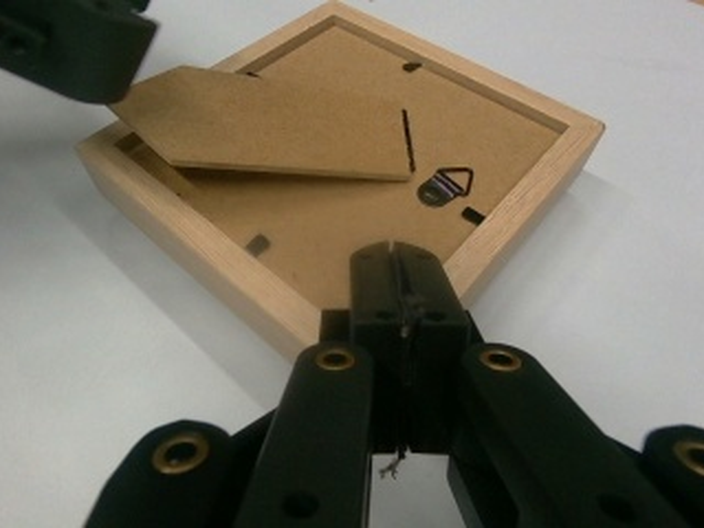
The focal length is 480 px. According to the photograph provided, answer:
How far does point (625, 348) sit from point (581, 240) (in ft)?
0.132

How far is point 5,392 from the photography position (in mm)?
131

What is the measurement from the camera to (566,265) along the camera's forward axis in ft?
0.524

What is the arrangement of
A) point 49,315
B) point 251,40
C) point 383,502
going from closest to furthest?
point 383,502 < point 49,315 < point 251,40

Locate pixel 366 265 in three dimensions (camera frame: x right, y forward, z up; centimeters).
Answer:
(0.3, 9.2, 0.0)

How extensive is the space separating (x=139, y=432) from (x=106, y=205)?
86 mm

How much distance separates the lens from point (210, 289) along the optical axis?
142mm

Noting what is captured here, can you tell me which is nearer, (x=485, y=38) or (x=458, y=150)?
(x=458, y=150)

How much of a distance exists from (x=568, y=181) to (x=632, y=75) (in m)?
0.109

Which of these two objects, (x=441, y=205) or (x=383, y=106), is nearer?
(x=441, y=205)

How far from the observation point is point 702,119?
204 millimetres

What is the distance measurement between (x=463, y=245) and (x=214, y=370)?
78 millimetres

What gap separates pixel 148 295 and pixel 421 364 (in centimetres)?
10.6

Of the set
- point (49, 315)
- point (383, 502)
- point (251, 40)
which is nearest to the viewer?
point (383, 502)

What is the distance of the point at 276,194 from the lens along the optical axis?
0.458 ft

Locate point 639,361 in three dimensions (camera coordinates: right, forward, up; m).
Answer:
(0.084, 0.140, -0.029)

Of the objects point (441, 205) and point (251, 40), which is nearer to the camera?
point (441, 205)

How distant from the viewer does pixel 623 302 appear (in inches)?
5.97

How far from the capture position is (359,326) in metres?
0.075

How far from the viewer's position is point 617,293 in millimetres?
153

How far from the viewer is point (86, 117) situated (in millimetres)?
198

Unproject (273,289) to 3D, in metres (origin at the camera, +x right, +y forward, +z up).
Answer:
(-0.019, 0.117, -0.006)
